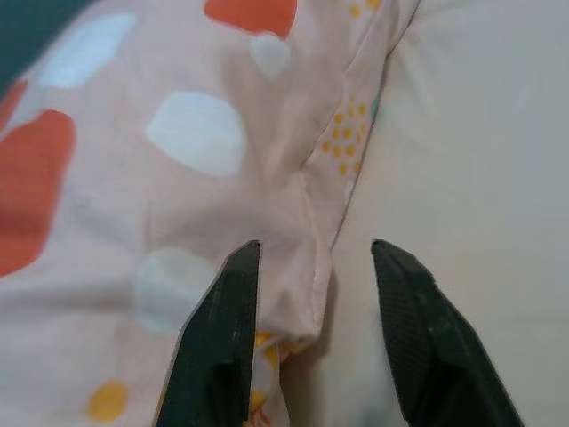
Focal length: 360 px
The spot at <99, 251> sits 5 inches from the camera.
The segment joining the spot at <99, 251> and the spot at <223, 176> has a length of 2 inches.
Of the pair the spot at <42, 303> and the spot at <136, 66>, the one farther out is the spot at <136, 66>.
The spot at <282, 269> has a depth from the camera of 6 inches.
Along the camera's viewing axis, the spot at <223, 176> is 6 inches out.
